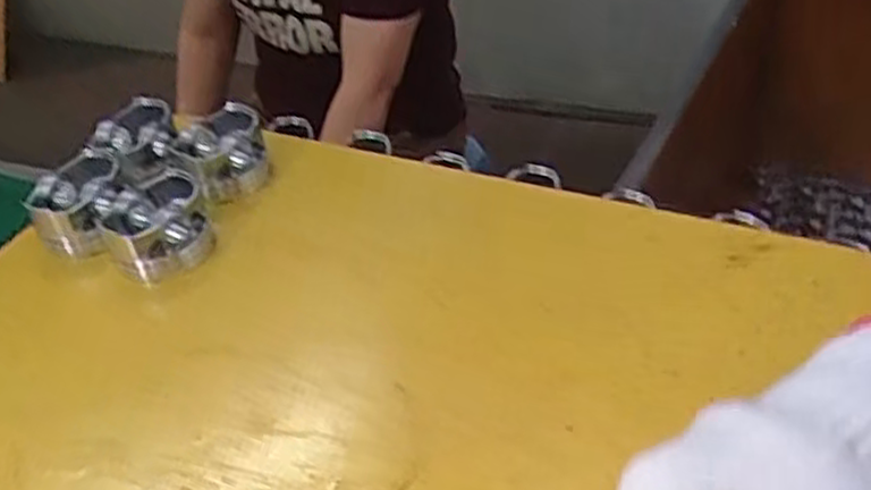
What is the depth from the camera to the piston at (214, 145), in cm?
74.8
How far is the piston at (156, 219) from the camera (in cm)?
68.6
